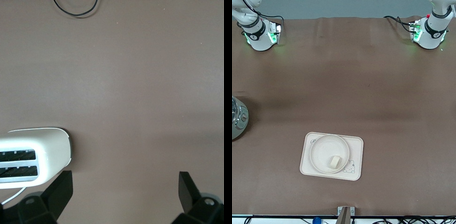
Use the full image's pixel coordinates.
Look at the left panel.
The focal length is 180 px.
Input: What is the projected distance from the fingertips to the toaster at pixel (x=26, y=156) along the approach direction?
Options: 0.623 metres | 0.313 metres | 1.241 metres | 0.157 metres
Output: 0.313 metres
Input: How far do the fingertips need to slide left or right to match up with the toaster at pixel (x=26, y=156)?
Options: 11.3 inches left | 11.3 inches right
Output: 11.3 inches left
